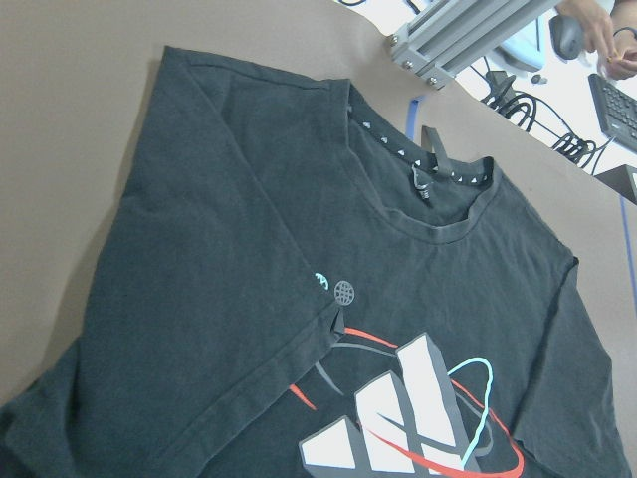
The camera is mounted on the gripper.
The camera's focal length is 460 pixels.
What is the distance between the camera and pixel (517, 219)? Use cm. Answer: 47.9 centimetres
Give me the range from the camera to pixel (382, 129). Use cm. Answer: 40.4 centimetres
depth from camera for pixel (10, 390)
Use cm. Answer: 21.6 centimetres
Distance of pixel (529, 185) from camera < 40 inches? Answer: yes
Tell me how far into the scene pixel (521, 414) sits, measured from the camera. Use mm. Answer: 395 millimetres
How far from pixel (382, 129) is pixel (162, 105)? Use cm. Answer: 19.0 centimetres
